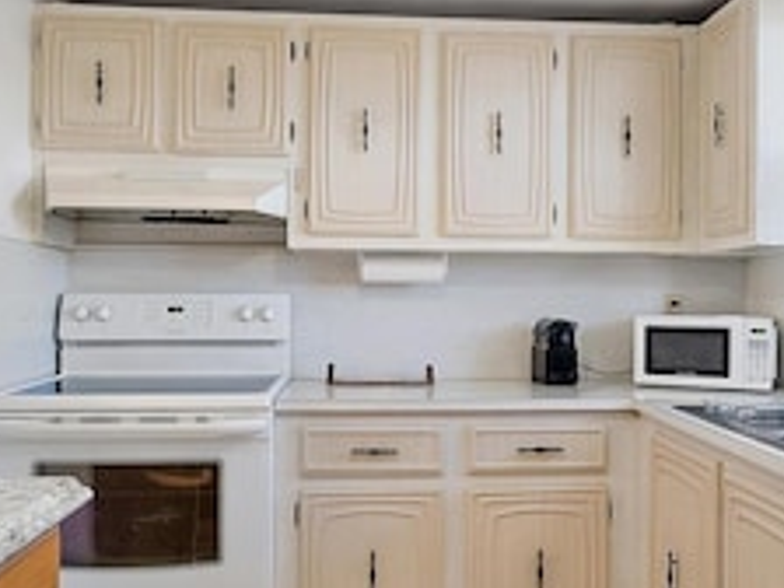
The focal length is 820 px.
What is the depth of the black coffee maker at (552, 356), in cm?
301.4
